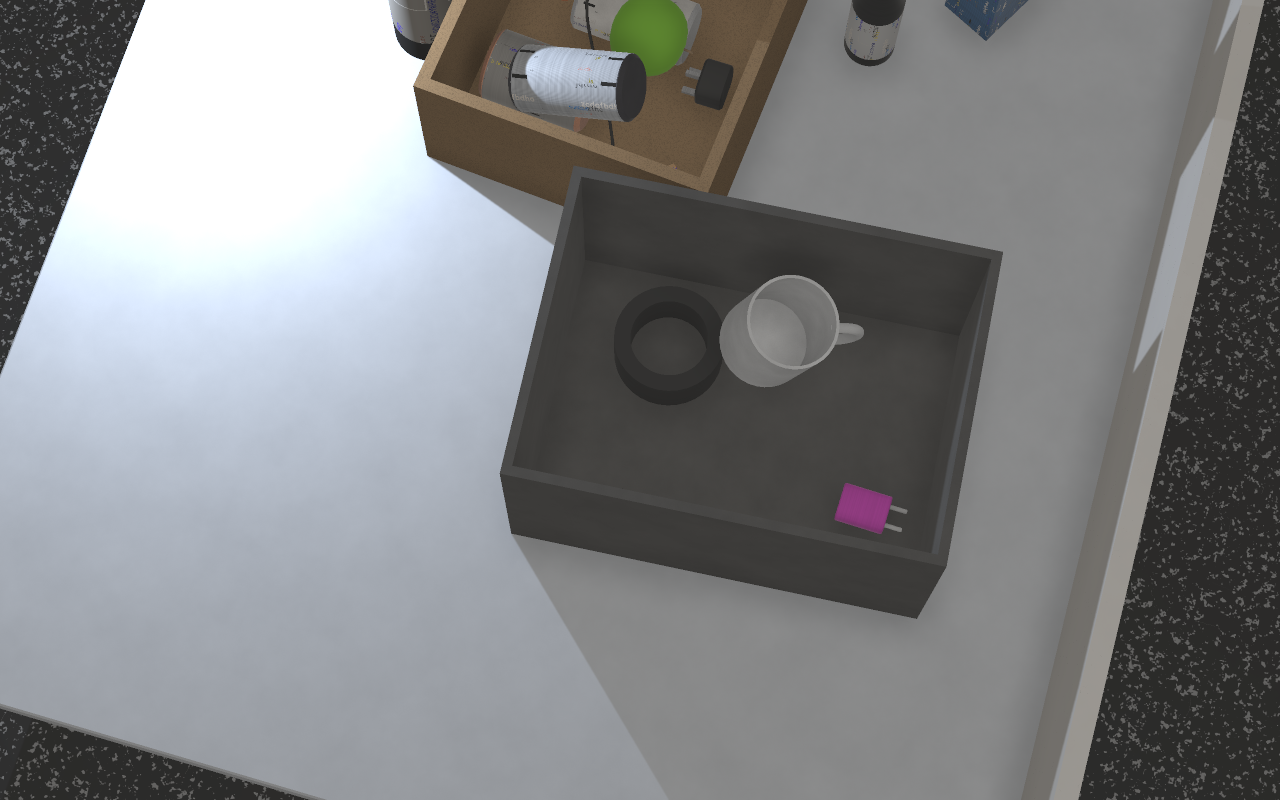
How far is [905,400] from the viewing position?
2331 millimetres

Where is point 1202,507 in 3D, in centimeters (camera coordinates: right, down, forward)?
(76.7, 14.7, 321.9)

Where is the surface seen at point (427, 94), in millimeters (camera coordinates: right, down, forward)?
(-203, -291, 2252)

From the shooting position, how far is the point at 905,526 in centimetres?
229.3

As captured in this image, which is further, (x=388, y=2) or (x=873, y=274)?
(x=388, y=2)

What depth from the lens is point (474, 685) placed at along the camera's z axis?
2248mm

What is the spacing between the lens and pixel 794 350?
230.6 centimetres

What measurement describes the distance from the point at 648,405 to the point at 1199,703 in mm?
1165

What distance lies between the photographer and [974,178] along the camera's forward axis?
240.4 cm

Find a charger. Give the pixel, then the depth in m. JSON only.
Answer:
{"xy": [710, 83], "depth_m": 2.388}

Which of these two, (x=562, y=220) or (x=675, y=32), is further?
(x=675, y=32)

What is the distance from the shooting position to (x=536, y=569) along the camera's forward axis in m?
2.281

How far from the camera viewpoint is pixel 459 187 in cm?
239.8

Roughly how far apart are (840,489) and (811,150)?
360mm

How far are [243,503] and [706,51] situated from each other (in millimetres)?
663

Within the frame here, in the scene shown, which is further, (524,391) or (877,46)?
(877,46)

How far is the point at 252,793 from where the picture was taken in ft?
10.162

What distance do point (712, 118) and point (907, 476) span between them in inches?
16.67
